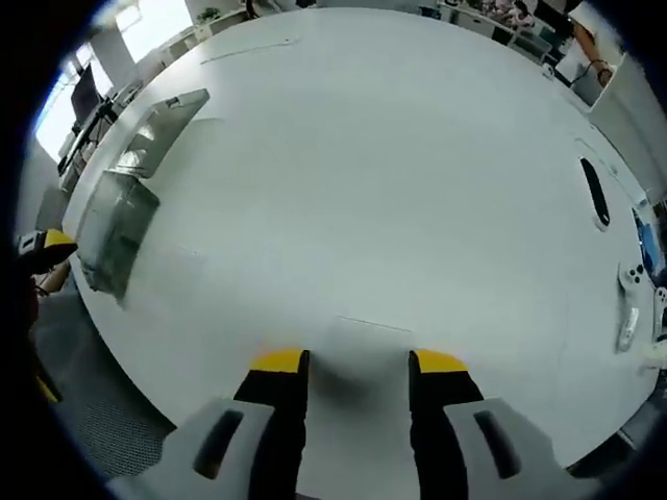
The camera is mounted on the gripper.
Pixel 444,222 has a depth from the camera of 0.146 meters.
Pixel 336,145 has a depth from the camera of 0.168 meters.
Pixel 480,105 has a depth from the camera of 0.196 meters.
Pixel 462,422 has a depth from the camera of 0.046 meters.
